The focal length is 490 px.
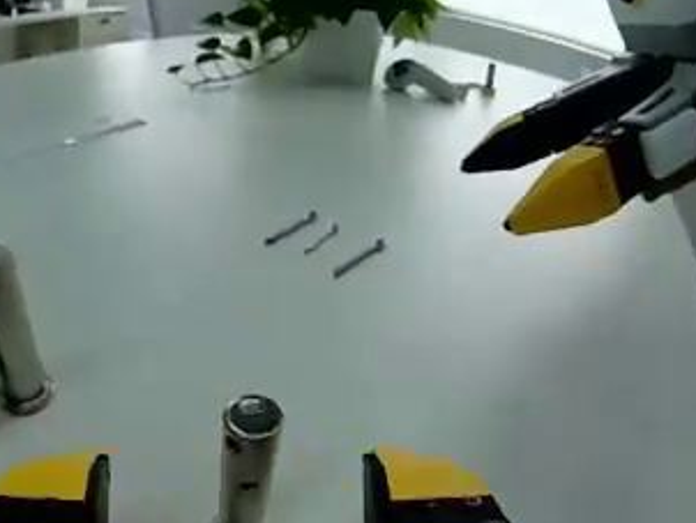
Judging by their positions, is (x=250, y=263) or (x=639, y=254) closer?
(x=250, y=263)

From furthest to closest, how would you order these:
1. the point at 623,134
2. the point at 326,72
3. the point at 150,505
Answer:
the point at 326,72, the point at 623,134, the point at 150,505

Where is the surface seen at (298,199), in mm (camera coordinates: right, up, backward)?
(-36, 46, -354)

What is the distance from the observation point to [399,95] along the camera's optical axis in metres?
0.77

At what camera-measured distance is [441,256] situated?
0.31 m

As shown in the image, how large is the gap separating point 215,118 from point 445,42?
2.25m

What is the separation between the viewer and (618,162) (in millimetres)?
175

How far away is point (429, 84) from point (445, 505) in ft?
2.60

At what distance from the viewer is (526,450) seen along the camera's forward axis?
18.7 cm

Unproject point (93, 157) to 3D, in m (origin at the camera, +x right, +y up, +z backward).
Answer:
(-0.215, 0.090, -0.370)

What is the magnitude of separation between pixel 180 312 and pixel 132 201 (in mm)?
130

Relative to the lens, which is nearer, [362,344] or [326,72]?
[362,344]

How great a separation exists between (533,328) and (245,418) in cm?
20.6

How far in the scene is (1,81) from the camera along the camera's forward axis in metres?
0.61

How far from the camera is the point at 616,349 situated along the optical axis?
0.849 ft

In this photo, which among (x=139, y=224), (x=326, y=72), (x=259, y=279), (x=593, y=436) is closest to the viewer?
(x=593, y=436)

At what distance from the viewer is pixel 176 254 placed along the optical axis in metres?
0.27

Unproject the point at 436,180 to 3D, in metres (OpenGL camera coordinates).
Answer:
(0.082, 0.071, -0.436)

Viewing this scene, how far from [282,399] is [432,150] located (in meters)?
0.39

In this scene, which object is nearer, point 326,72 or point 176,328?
point 176,328

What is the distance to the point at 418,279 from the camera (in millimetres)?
287

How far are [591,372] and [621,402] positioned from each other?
25 millimetres

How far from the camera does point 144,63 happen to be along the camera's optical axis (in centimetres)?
78.1
